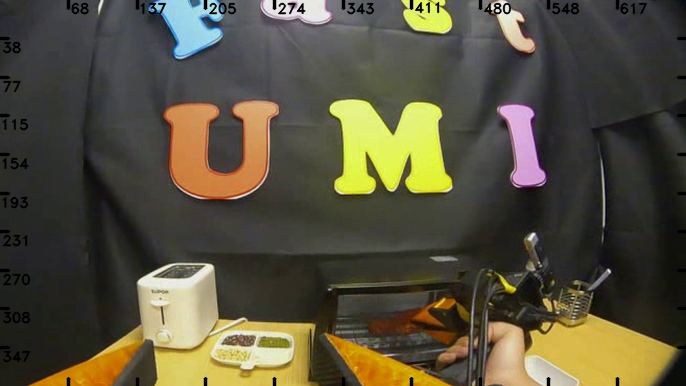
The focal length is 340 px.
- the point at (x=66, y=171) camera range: 60.6 centimeters
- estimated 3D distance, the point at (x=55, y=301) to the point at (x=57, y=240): 18.3 centimeters
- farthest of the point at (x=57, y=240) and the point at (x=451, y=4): the point at (x=451, y=4)
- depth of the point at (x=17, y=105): 45.4 centimeters
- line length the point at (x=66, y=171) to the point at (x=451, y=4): 139.5 centimeters
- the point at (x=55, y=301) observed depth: 54.1 centimeters
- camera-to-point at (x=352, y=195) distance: 87.6 centimeters
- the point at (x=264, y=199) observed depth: 82.8 centimeters
